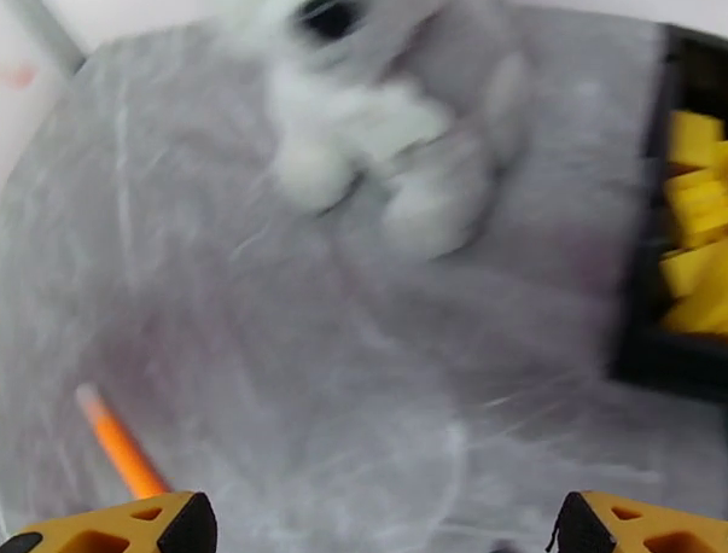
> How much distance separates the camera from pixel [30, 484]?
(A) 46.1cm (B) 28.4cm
B
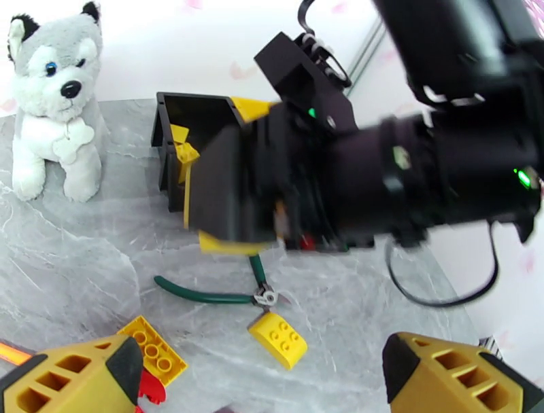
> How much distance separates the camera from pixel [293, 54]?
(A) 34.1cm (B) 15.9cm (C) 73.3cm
B
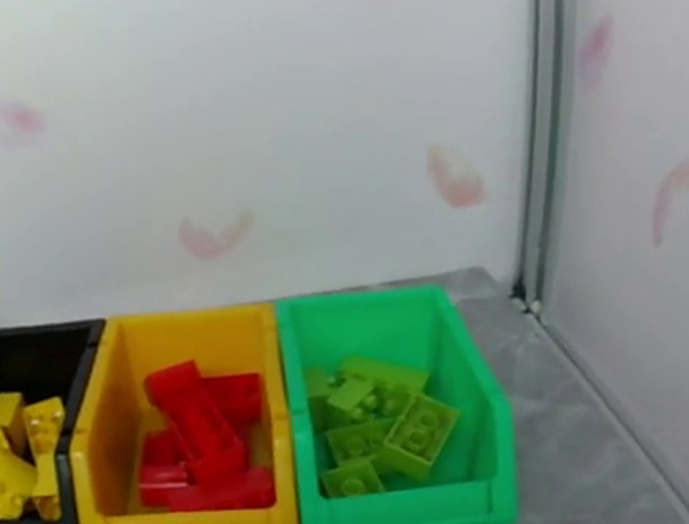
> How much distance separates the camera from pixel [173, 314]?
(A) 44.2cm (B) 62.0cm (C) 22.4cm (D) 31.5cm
A
